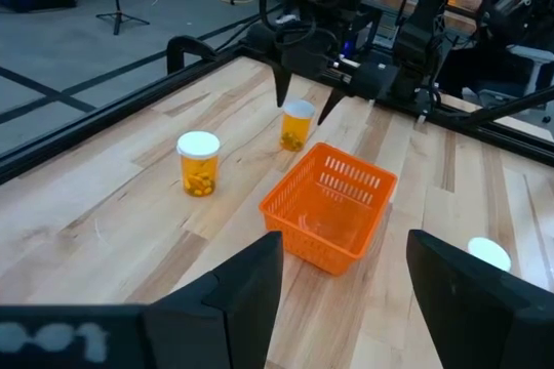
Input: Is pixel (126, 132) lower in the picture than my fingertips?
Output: No.
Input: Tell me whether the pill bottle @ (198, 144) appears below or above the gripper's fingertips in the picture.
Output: Above.
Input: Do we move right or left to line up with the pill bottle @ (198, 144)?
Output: Left.
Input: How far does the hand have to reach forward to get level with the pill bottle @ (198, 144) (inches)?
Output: Approx. 10.4 inches.
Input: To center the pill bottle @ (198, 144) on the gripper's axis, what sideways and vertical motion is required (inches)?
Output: Left by 5.6 inches and down by 1.0 inches.
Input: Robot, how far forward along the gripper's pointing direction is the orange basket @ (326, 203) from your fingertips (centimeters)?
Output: Approx. 30.6 centimeters.
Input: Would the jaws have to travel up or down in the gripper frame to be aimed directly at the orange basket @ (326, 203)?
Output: Down.
